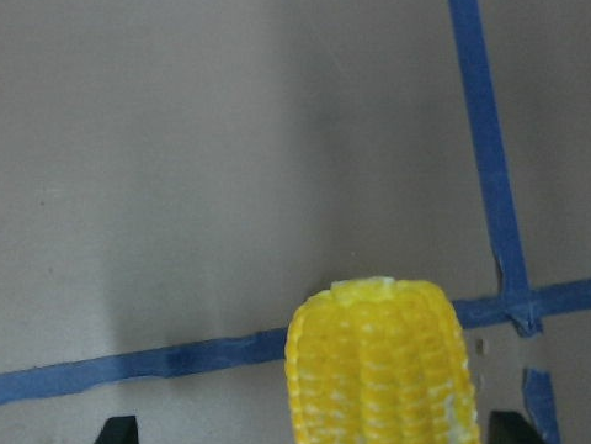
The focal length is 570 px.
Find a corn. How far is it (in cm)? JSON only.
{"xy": [377, 374], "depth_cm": 15.1}
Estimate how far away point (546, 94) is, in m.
0.194
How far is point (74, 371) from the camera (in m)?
0.190
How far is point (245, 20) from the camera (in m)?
0.194
